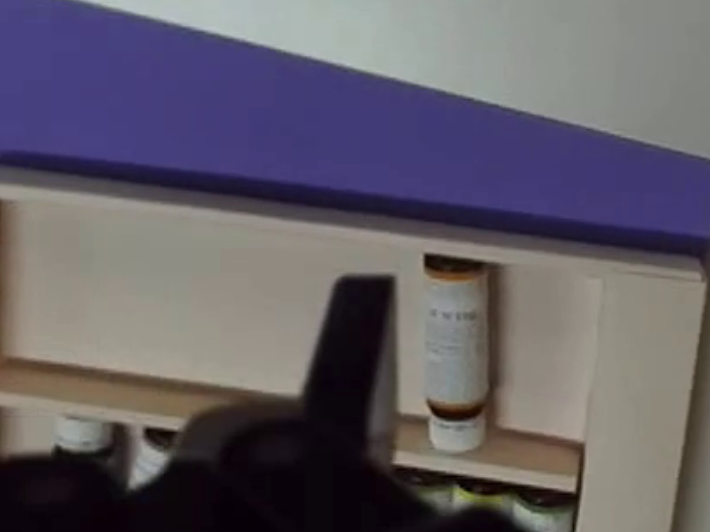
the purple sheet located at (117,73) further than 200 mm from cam Yep
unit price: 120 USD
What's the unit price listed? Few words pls 120 USD
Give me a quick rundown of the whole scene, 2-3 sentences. A tilted view of a pale shelving unit with a wide purple band along its top and a grey wall behind. A brown bottle with a white label stands upside down, white cap at the bottom, on the upper shelf, and more containers are partly visible on the level below. A dark, blurry shape, probably the gripper, blocks the lower middle of the view.
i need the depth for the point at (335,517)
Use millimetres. 108
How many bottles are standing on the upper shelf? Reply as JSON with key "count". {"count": 1}
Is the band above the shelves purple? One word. Yes
